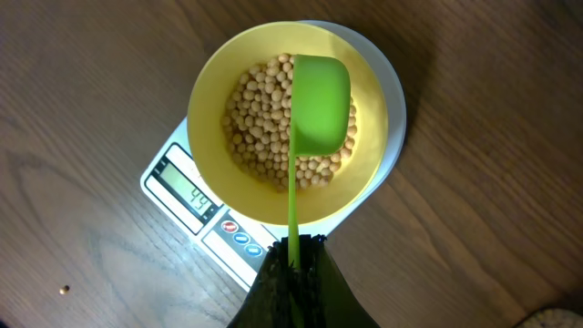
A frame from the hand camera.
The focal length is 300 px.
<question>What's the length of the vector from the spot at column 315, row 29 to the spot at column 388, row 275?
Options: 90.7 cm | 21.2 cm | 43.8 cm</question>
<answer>21.2 cm</answer>
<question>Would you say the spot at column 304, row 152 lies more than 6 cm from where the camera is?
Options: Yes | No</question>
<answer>Yes</answer>
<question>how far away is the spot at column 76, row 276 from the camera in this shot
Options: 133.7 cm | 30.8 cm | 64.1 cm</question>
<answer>30.8 cm</answer>
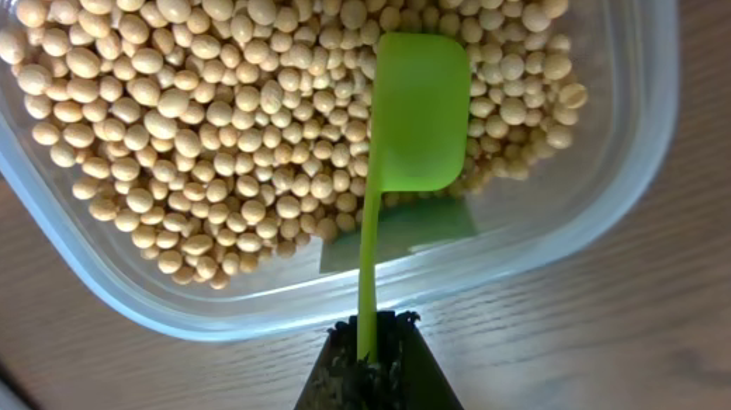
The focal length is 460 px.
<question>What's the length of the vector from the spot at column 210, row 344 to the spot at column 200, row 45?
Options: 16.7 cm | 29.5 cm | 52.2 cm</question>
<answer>16.7 cm</answer>
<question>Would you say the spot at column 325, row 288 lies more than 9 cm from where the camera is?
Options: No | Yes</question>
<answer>Yes</answer>
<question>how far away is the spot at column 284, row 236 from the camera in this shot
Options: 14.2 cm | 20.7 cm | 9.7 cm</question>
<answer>14.2 cm</answer>
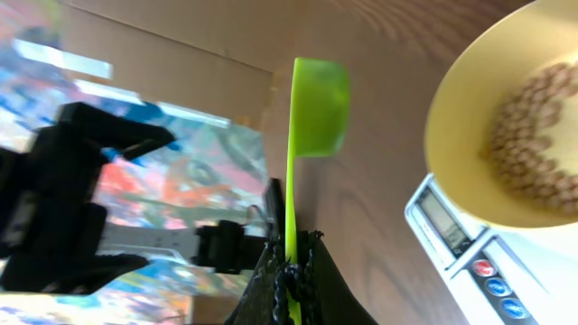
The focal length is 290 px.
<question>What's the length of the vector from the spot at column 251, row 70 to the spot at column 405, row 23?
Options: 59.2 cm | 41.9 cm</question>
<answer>59.2 cm</answer>
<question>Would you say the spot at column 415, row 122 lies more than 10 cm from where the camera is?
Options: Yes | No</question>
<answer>Yes</answer>
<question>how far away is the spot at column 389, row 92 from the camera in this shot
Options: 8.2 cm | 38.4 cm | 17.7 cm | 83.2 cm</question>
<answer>38.4 cm</answer>
